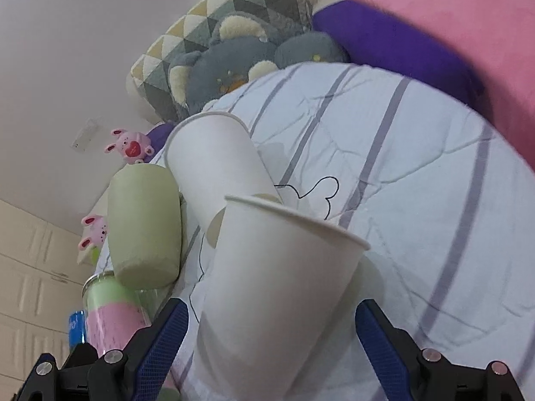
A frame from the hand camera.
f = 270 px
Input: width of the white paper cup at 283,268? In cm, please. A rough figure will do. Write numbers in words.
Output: Six centimetres.
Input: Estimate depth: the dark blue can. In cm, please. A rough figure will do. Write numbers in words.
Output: Twenty-three centimetres.
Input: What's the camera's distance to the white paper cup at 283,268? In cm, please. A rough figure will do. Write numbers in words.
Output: Ten centimetres.
